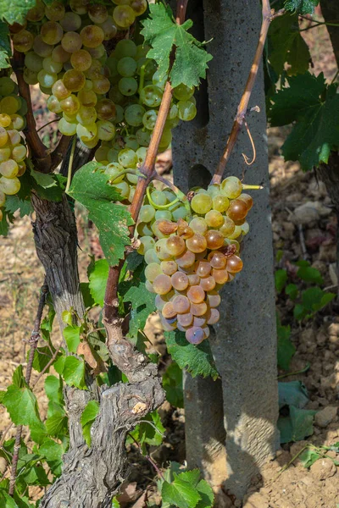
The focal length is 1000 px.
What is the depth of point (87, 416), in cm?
125.0
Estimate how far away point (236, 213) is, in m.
1.03
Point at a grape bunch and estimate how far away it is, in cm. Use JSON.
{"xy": [193, 254], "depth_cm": 103.0}
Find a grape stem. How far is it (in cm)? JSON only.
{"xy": [70, 164], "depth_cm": 110.1}
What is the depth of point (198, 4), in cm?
132.9
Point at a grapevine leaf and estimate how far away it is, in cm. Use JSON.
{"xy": [103, 210], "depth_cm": 105.3}
